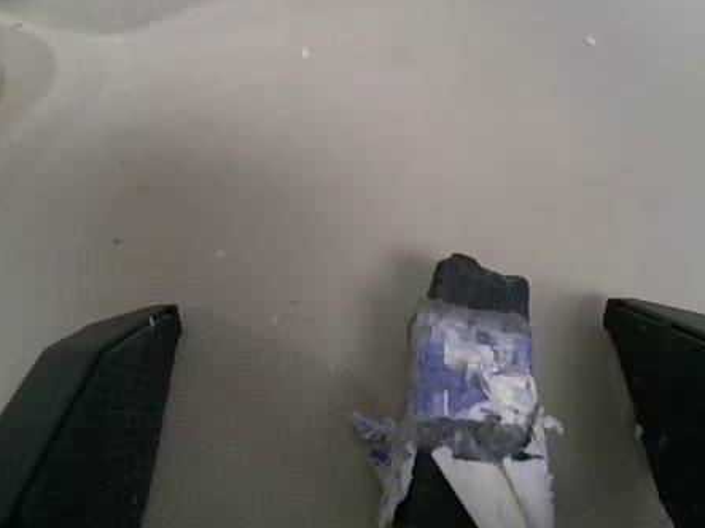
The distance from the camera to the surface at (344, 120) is 13 centimeters.
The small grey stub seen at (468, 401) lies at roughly 8 centimeters from the camera.
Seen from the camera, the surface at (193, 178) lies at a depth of 12 centimeters.
